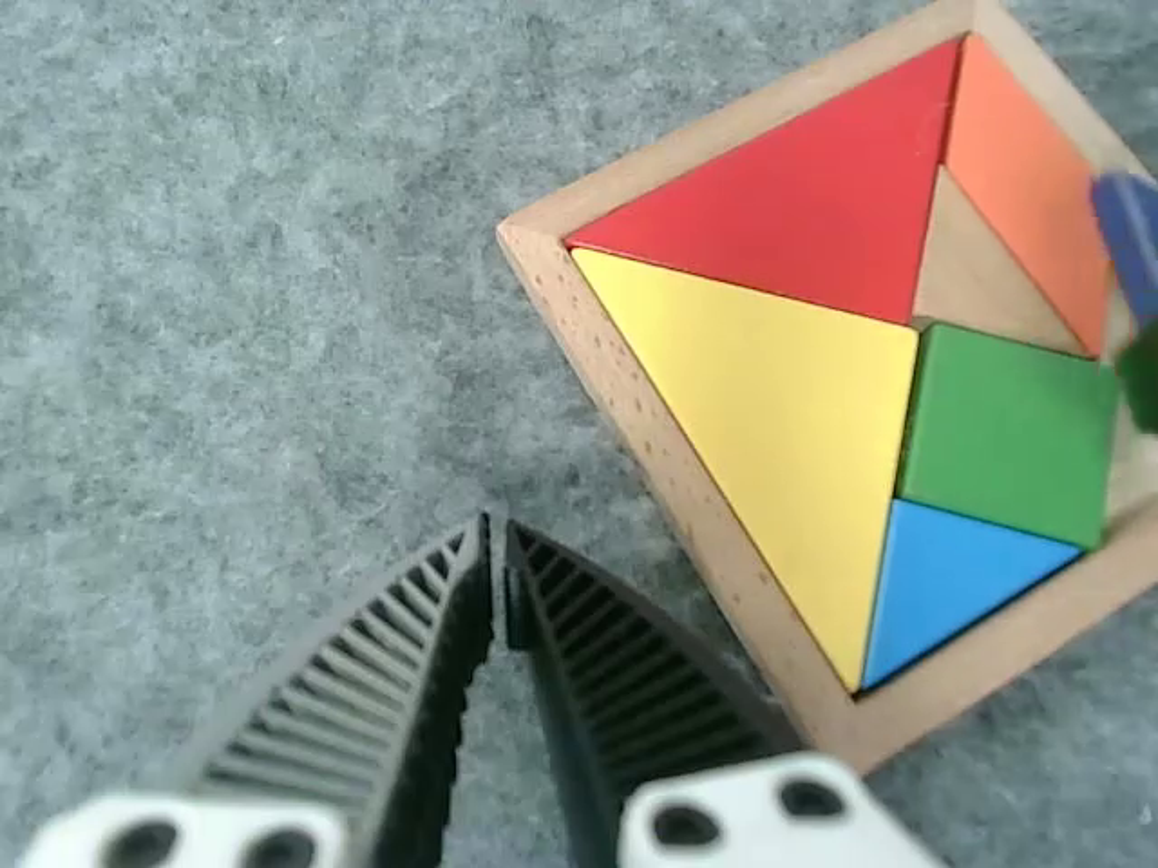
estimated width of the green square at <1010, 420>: 36 mm
